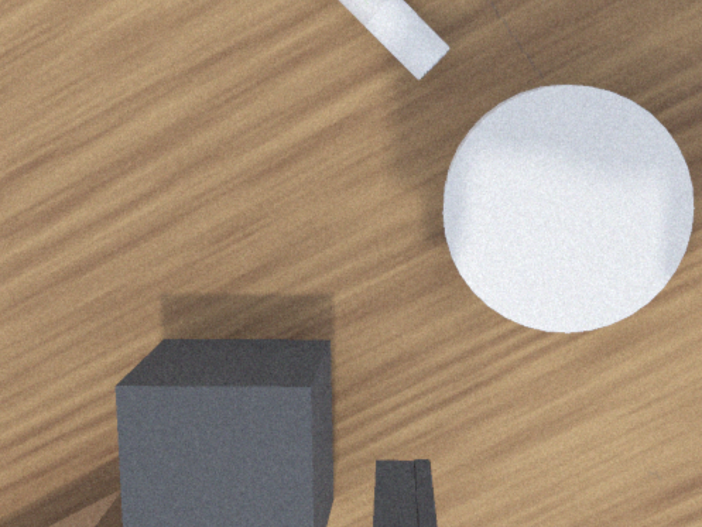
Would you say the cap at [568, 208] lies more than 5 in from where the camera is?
Yep
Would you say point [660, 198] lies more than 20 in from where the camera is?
Nope
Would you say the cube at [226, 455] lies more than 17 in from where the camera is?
Nope
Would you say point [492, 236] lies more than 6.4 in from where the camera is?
Yep
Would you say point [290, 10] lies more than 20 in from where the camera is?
Nope
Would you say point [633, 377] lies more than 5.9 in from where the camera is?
Yep
